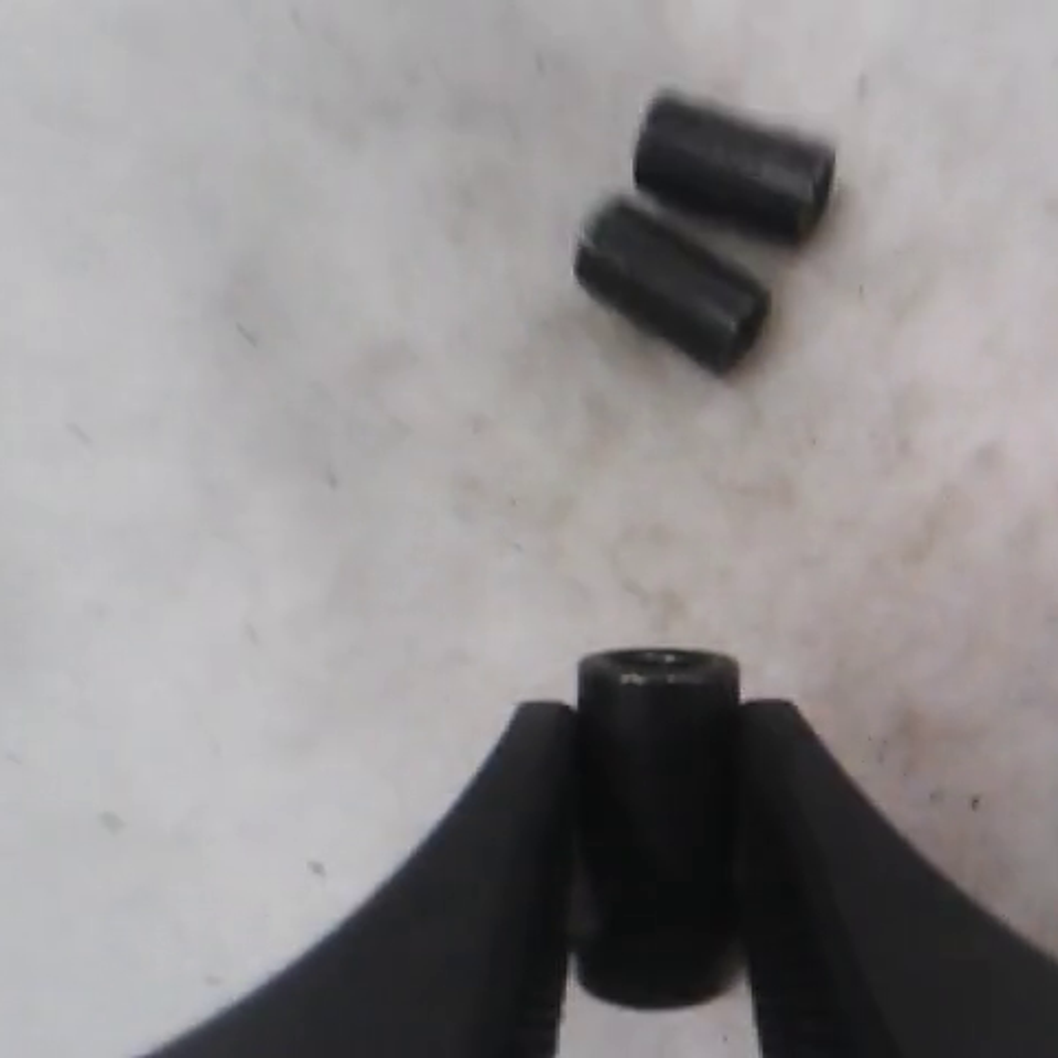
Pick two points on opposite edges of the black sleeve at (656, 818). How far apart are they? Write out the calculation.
True span: about 3.5 cm
Endpoints: (656, 649), (656, 1008)
Apparent span = 1008 - 649 = 359 px
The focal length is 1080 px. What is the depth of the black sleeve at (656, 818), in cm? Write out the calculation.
Distance from the camera = focal length * true span / apparent span = 1080 * 3.5 / 359 = 10.5 cm
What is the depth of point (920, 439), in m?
0.200
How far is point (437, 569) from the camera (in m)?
0.218
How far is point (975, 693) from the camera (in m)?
0.198
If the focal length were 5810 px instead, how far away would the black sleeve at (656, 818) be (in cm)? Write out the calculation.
Distance from the camera = focal length * true span / apparent span = 5810 * 3.5 / 359 = 56.6 cm
